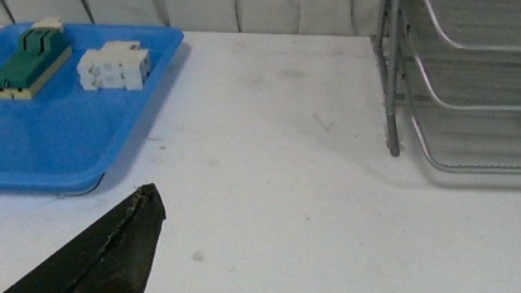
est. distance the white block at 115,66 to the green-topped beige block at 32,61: 4.3 inches
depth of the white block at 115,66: 24.0 inches
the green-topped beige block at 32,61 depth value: 24.4 inches
